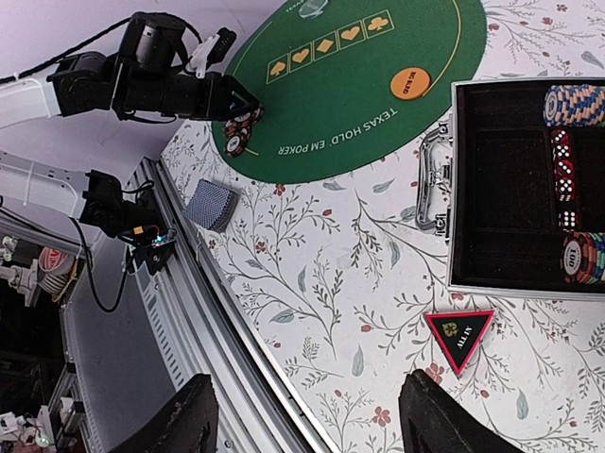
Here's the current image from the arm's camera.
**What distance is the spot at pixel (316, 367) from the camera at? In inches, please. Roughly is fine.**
12

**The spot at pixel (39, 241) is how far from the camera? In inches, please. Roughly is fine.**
23

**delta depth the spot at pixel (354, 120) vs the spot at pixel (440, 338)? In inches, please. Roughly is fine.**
5

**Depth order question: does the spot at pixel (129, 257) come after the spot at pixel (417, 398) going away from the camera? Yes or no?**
yes

